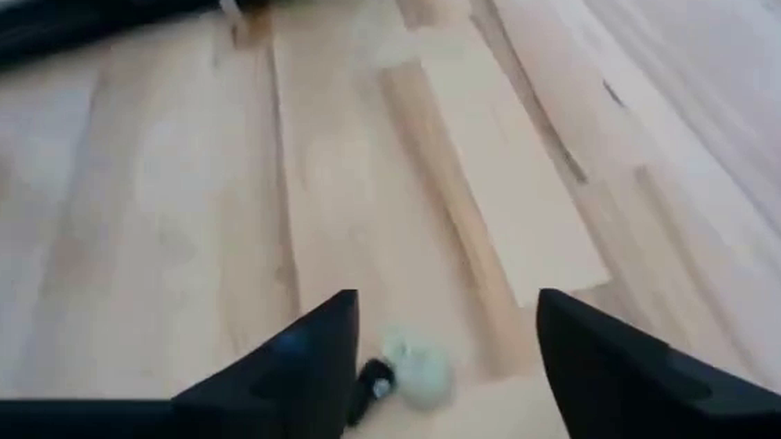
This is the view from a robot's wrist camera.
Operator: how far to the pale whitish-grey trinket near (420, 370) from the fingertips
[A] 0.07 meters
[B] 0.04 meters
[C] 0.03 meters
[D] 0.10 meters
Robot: A
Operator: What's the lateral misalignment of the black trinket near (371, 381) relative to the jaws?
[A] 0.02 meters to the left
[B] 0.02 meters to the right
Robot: A
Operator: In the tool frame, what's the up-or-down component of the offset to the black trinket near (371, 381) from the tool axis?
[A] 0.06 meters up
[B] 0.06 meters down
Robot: B
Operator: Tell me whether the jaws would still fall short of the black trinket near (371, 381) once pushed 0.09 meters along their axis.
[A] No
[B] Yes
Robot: A
